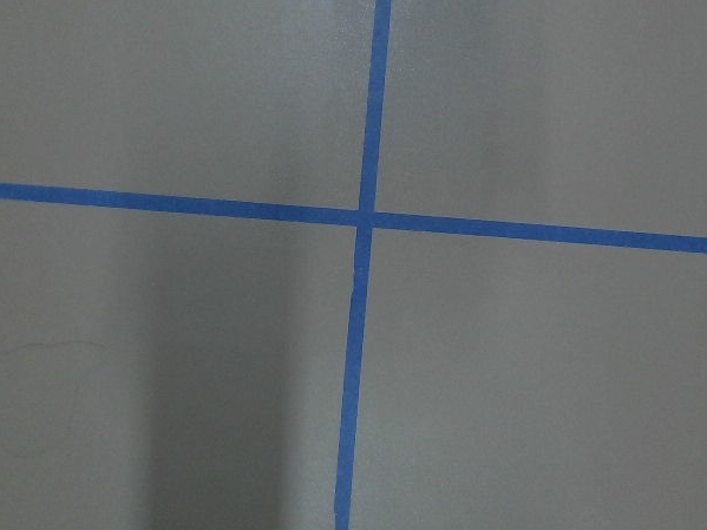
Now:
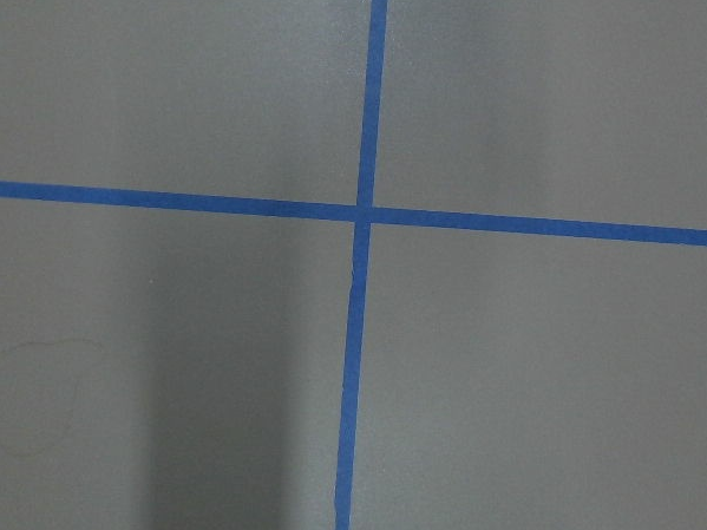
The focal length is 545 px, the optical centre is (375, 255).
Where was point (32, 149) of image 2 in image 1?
[36, 151]
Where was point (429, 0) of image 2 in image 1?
[431, 7]
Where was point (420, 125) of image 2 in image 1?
[422, 131]
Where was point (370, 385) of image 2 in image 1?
[370, 389]
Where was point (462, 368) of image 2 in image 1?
[461, 373]
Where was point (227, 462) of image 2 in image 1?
[227, 464]
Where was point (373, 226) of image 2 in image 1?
[374, 230]
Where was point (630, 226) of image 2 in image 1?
[629, 232]
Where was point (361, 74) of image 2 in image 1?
[364, 80]
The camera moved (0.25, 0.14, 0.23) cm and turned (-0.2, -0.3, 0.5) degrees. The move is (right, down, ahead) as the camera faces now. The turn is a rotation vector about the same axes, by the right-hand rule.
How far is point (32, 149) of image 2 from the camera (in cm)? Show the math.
In image 1: (36, 151)
Lens distortion: small
With the camera's turn undone = (36, 151) rotated by (0.2, 0.3, -0.5) degrees = (39, 152)
Parallax in x = 39 - 32 = 7 px, too small to triangulate
Estimated depth ~ 33.8 cm
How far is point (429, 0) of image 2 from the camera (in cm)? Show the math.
In image 1: (431, 7)
Lens distortion: small
With the camera's turn undone = (431, 7) rotated by (0.2, 0.3, -0.5) degrees = (432, 4)
Parallax in y = 4 - 0 = 4 px, too small to triangulate
Estimated depth ~ 34.7 cm
